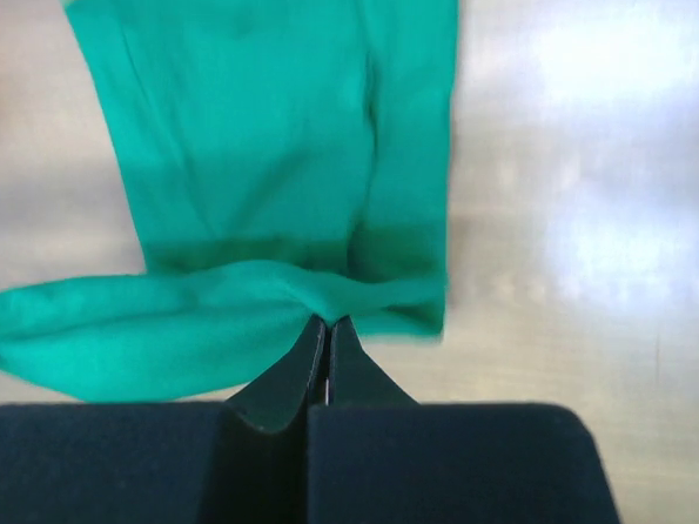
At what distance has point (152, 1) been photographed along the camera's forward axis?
0.292 metres

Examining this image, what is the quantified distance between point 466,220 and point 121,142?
0.249 metres

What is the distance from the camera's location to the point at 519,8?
24.2 cm

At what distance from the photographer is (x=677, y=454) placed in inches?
11.56

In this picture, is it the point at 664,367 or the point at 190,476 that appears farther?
the point at 664,367

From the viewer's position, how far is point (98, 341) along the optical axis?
7.98 inches

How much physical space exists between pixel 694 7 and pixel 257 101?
9.33 inches

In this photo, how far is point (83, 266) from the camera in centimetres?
38.2

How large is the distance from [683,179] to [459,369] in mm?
173

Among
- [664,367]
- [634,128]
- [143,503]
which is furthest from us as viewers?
[664,367]

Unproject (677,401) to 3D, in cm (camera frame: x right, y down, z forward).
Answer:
(20.4, 8.7, 28.3)

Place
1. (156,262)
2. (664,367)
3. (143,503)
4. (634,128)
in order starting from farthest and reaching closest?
(156,262)
(664,367)
(634,128)
(143,503)

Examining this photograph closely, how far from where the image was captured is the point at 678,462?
295 millimetres

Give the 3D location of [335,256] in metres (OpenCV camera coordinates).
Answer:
(-0.009, -0.003, 0.304)

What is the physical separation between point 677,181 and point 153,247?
342 millimetres

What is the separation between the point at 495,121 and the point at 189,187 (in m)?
0.206

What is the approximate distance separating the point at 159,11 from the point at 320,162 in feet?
0.467

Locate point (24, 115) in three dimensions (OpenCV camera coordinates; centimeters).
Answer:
(-25.1, -11.3, 35.1)

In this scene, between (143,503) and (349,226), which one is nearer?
(143,503)

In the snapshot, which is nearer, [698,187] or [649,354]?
[698,187]

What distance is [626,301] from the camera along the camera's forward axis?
10.74 inches

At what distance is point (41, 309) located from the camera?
0.209m

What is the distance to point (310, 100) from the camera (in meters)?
0.281
